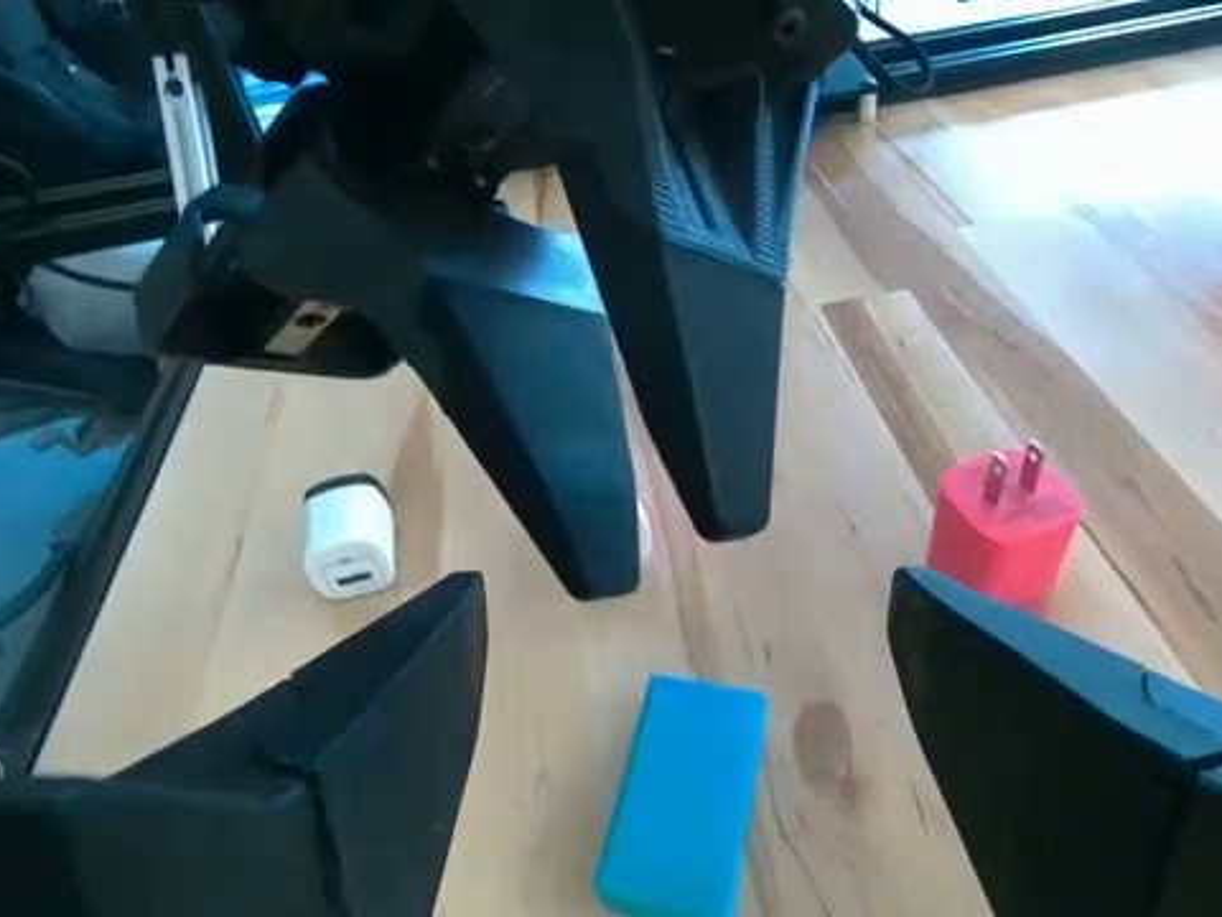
Would a block dropped immediately to the image-left of the red adapter near column 1004, row 520 crowd the space between the red adapter near column 1004, row 520 and the white adapter near column 347, row 510?
1. yes 2. no
Answer: 1.
If the blue block near column 681, row 816 were turned to face toward the white adapter near column 347, row 510, which way would it face in the image, left or right?
1. left 2. right
Answer: 1.
In standard image coordinates, where y grows downward, which of the blue block near column 681, row 816 or the red adapter near column 1004, row 520 has the larger y value?
1. the blue block 2. the red adapter
Answer: 1.
A tray lid slides in from the camera's right side. Which is hidden first: the red adapter near column 1004, row 520 or the blue block near column 681, row 816?
1. the red adapter 2. the blue block
Answer: 1.
